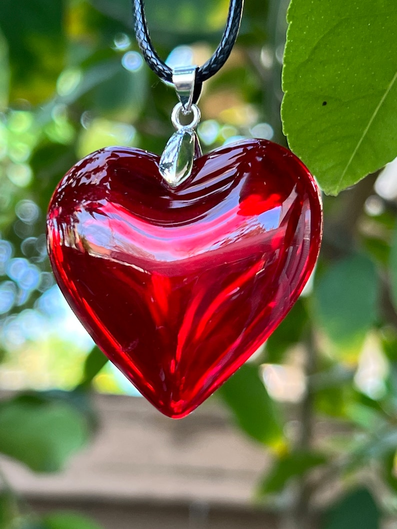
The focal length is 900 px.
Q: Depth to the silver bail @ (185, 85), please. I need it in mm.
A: 134
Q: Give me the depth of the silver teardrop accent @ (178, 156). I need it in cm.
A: 13.1
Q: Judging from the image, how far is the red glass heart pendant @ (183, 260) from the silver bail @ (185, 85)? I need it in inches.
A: 1.1
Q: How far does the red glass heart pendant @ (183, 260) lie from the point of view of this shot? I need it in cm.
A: 12.9
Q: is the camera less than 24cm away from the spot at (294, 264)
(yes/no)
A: yes
